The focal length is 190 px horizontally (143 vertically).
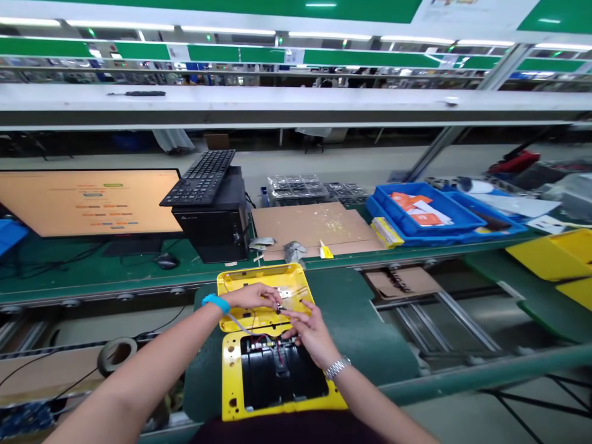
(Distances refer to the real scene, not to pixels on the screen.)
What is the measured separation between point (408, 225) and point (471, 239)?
13.09 inches

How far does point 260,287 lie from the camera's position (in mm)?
460

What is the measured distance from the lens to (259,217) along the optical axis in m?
0.92

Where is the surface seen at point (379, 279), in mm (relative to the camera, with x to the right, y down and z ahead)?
(394, 363, 982)

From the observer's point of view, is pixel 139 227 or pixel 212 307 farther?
pixel 139 227

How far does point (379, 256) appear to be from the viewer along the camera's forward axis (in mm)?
853

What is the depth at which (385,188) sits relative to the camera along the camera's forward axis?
3.167ft

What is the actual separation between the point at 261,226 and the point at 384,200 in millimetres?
583

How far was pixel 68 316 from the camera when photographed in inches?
39.40

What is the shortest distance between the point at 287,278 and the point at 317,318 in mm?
249

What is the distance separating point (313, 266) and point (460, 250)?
0.63 metres

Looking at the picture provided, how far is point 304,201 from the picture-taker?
5.324 ft

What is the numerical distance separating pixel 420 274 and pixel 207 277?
1.02m

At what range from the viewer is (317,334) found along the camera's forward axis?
0.38 metres

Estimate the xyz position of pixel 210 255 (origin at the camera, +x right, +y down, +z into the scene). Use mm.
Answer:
(-310, 160, 659)

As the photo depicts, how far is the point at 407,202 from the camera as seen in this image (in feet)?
3.19

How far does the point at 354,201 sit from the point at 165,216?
1.43 metres

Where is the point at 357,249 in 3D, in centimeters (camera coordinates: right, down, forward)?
(24.8, 15.0, 84.3)

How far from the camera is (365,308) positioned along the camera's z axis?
66.9 cm
